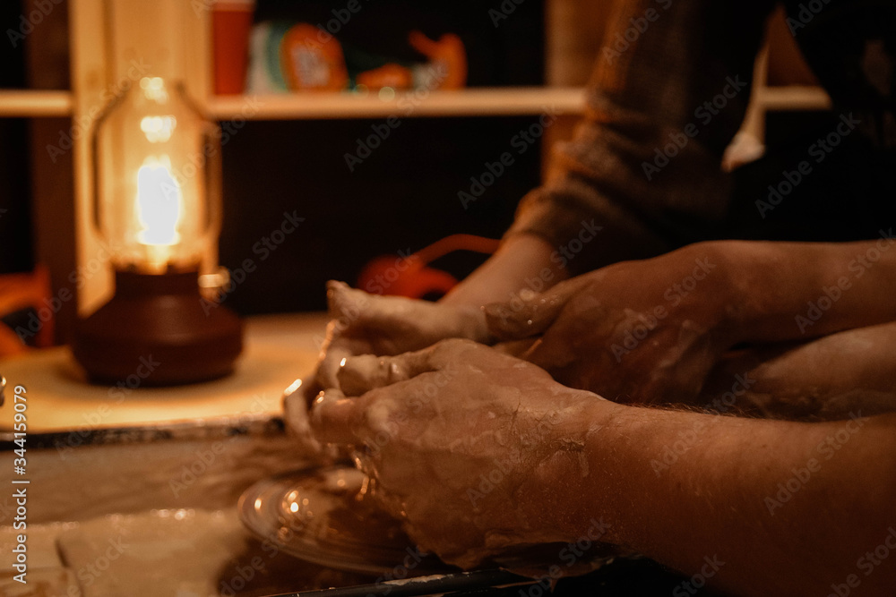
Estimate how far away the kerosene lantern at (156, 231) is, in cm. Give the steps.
Endpoints: (154, 75), (152, 387)
Real size ≈ 22.0 cm
Apparent size = √((154 − 152)² + (387 − 75)²) = 312 px
Focal length ≈ 2450 px
Depth = focal length × real size ÷ apparent size = 2450 × 22.0 ÷ 312 = 172.8 cm
